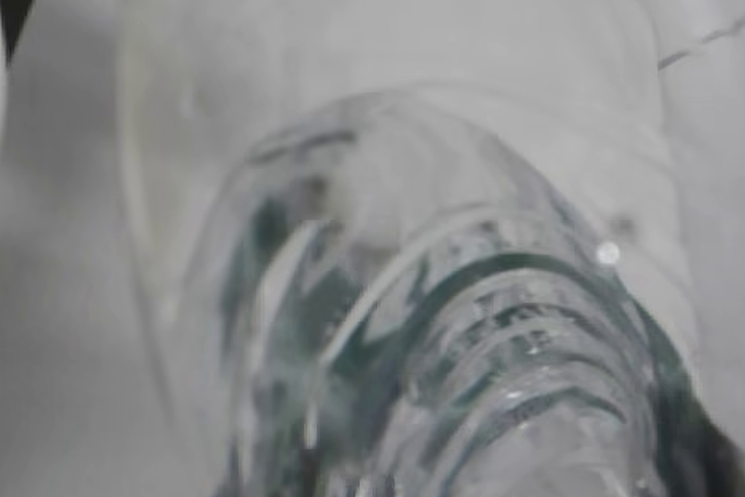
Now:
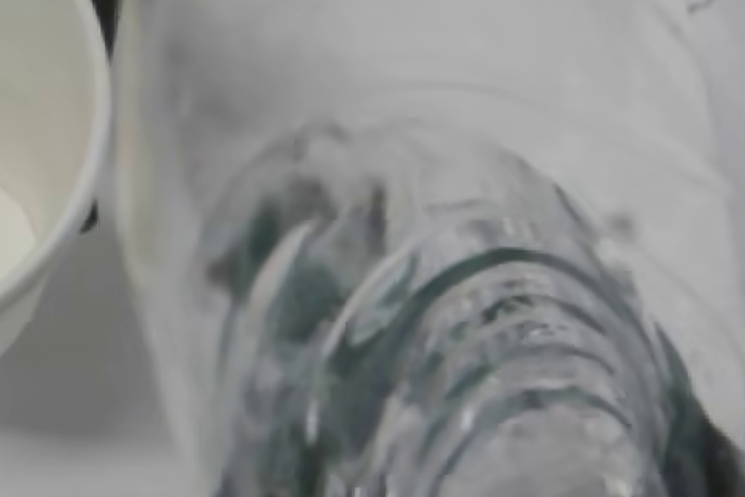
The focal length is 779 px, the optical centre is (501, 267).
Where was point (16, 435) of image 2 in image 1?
out of view
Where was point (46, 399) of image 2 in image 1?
out of view
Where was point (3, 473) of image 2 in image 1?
out of view
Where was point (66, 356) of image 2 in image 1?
out of view
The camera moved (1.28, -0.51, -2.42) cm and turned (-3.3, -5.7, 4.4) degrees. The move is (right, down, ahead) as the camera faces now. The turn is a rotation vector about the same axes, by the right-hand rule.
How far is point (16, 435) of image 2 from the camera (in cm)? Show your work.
Match in image 1: out of view, so can't triangulate
Depth ~ 22.2 cm
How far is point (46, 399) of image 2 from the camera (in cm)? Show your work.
Match in image 1: out of view, so can't triangulate
Depth ~ 23.0 cm
